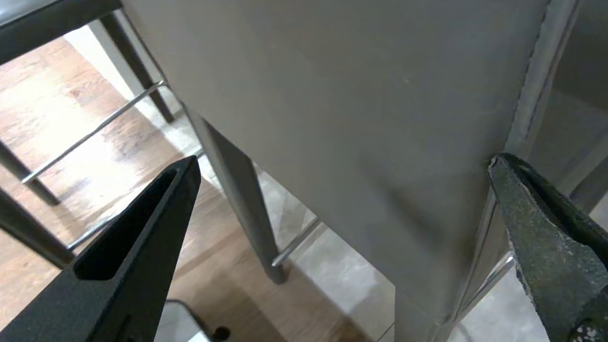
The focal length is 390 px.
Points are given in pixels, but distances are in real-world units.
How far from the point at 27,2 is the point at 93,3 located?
0.264 ft

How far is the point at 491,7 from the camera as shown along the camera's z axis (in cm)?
10.3

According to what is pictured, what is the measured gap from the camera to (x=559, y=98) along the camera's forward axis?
0.886 feet

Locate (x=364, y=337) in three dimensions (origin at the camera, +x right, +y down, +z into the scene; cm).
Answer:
(11.6, 31.7, 72.3)

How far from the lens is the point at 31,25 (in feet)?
1.813

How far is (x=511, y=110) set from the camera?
0.415 feet

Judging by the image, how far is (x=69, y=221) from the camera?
3.385 feet

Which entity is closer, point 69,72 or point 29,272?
point 29,272

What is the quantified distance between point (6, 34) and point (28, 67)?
4.125 ft

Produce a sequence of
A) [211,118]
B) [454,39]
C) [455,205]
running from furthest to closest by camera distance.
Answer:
[211,118] → [455,205] → [454,39]

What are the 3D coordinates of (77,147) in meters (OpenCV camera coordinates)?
(-0.697, -0.070, 1.207)

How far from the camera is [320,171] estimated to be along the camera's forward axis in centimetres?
26.3

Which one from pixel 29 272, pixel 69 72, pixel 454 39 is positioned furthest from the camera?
pixel 69 72

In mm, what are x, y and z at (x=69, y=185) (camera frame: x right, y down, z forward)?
(-670, 42, 1116)

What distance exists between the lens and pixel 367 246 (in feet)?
0.907

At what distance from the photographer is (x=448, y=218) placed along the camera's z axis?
0.592ft

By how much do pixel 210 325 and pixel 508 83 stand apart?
0.802 metres

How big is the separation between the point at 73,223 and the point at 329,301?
2.349 feet

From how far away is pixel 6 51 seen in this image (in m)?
0.557

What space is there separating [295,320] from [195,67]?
1.919 feet

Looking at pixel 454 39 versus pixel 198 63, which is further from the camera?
pixel 198 63

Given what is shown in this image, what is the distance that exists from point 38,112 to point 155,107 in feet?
1.479

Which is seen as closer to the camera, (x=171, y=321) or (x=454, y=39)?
(x=454, y=39)
